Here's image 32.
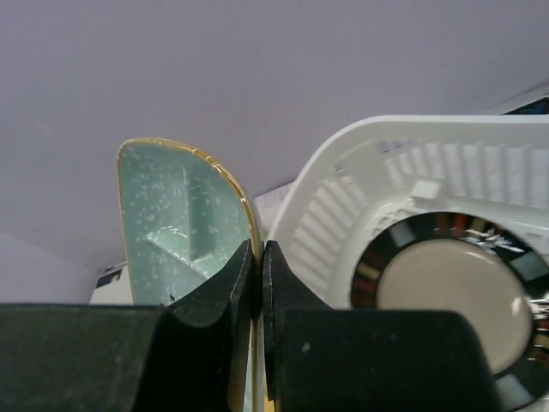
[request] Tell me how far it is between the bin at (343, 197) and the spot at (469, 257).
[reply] Around 7.2 in
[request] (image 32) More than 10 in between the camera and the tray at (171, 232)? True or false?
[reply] False
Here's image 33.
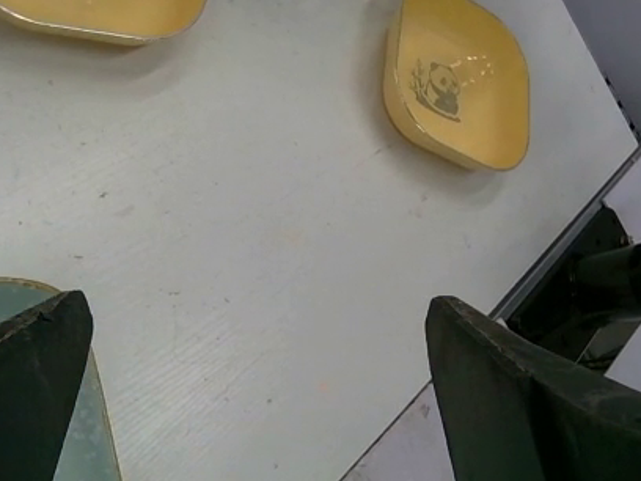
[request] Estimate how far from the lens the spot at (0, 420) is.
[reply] Around 4.0 in
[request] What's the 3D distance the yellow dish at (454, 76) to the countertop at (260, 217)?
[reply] Around 9.5 in
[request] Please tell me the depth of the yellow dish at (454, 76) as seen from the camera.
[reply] Around 20.8 in
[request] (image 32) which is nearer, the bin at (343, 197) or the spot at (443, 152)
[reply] The spot at (443, 152)
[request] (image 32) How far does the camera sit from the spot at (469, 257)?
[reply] Around 15.7 in
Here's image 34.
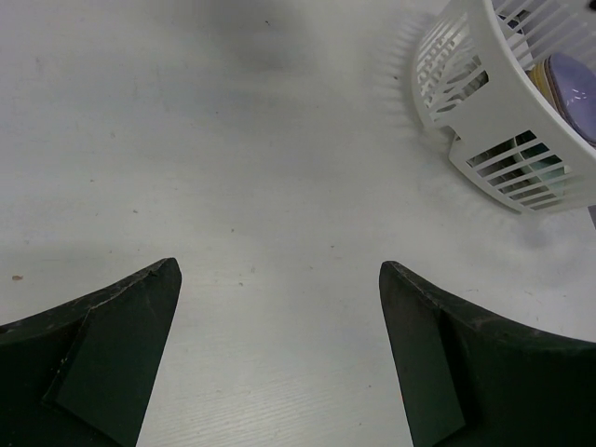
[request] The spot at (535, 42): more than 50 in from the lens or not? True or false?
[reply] False
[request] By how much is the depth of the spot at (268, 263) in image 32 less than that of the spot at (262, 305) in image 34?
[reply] 9.7 in
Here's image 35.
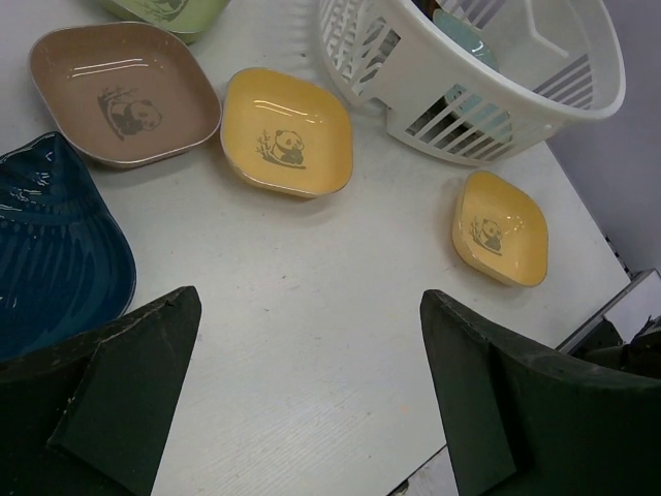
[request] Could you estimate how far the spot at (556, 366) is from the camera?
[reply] Around 3.0 in
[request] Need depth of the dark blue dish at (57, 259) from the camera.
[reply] Around 12.3 in
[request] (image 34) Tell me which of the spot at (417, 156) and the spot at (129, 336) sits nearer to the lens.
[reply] The spot at (129, 336)
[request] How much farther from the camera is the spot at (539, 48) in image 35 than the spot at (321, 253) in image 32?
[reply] 3.7 in
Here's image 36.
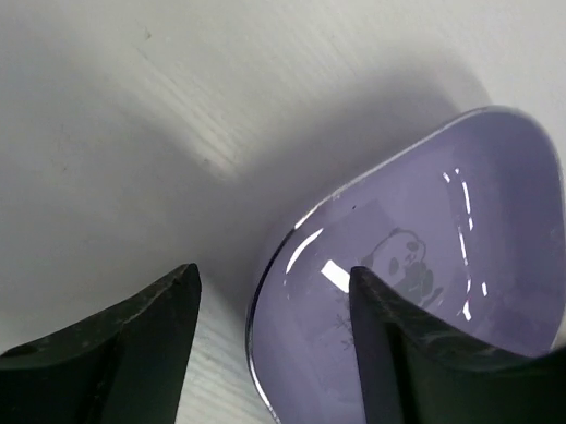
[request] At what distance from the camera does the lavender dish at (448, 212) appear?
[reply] Around 7.7 in
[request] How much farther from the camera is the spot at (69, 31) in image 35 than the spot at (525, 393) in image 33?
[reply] 10.5 in
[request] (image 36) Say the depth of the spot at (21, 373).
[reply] Around 2.1 in
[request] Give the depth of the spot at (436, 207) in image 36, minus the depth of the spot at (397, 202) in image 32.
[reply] -13.1 in
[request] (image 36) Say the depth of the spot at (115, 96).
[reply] Around 5.0 in
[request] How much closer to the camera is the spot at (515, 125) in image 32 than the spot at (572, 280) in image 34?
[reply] 10.0 in
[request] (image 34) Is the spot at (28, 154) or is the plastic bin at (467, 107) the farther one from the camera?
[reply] The plastic bin at (467, 107)
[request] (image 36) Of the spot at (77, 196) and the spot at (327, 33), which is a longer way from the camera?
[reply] The spot at (327, 33)
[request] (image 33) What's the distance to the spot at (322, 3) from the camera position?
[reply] Around 18.1 in
